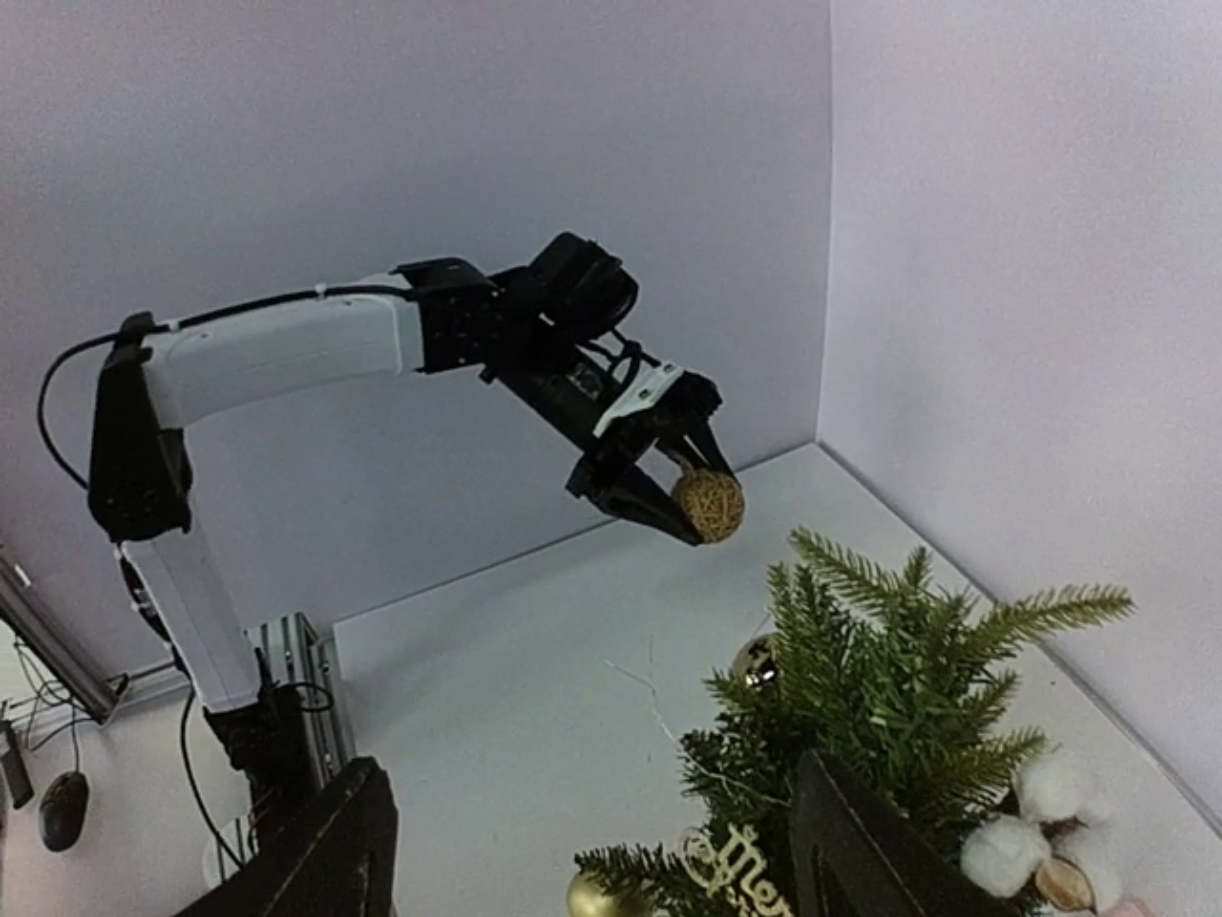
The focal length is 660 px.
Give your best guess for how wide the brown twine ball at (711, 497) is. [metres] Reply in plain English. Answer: 0.058 metres, roughly.
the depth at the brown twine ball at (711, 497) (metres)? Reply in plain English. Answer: Around 0.460 metres.
